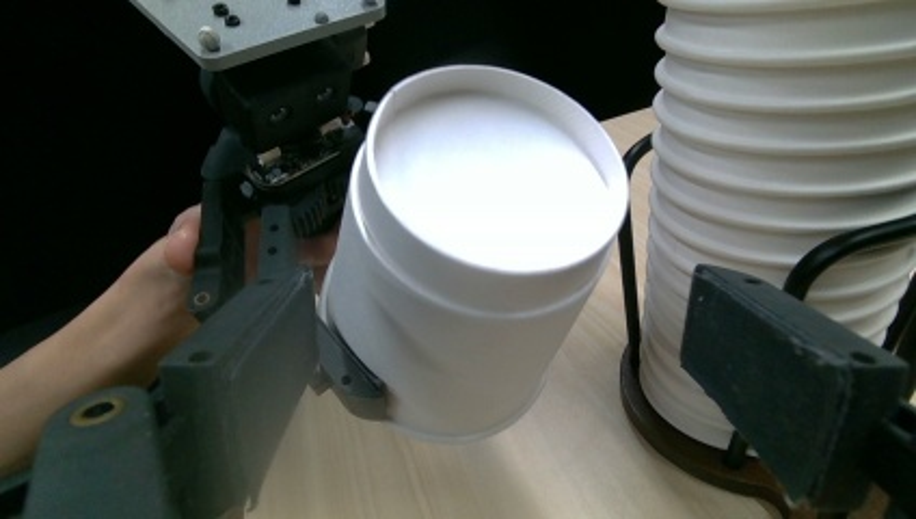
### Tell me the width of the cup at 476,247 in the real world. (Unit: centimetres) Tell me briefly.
Edge to edge, the cup at 476,247 spans 6 cm.

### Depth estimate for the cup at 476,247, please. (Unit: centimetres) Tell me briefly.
Relative to the camera, the cup at 476,247 sits at a depth of 10 cm.

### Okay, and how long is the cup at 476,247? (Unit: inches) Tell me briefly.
The estimated length of the cup at 476,247 is 4 in.

